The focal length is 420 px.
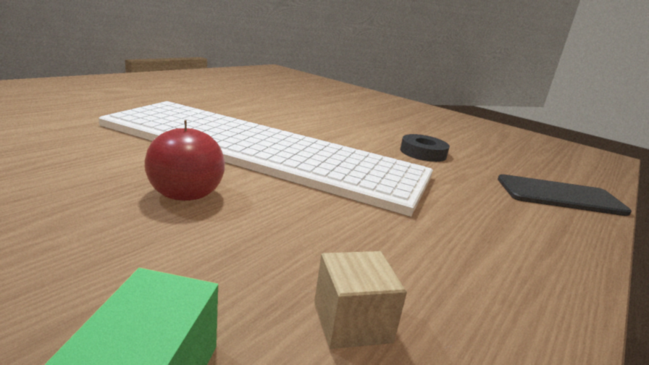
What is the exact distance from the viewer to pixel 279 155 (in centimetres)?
51.0

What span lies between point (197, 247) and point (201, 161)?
0.081 m

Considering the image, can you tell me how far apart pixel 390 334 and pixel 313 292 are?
0.221ft

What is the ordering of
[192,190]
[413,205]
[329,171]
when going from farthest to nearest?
[329,171] > [413,205] > [192,190]

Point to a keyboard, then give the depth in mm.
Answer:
(288, 156), 512 mm

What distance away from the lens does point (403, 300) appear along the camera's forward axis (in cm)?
25.7

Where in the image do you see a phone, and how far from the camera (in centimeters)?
(563,195), 53.4 centimeters

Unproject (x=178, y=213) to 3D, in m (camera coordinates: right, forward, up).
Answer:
(-0.135, 0.388, -0.029)

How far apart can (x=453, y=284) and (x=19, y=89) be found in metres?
0.729

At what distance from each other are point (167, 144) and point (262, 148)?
16.1 centimetres

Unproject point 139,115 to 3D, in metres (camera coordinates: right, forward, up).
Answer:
(-0.257, 0.583, 0.093)

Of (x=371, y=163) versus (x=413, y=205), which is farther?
(x=371, y=163)

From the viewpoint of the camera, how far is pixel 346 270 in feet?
0.870

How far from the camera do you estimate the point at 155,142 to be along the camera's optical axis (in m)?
0.384

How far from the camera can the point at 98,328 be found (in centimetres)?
19.4

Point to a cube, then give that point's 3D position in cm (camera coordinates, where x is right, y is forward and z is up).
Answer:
[358, 299], at (2.0, 24.8, -6.9)

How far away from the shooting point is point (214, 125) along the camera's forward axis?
0.584 m

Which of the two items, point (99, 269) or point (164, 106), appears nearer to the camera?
point (99, 269)

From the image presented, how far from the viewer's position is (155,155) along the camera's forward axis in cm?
37.6

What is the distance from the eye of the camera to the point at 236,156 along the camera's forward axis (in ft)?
1.641
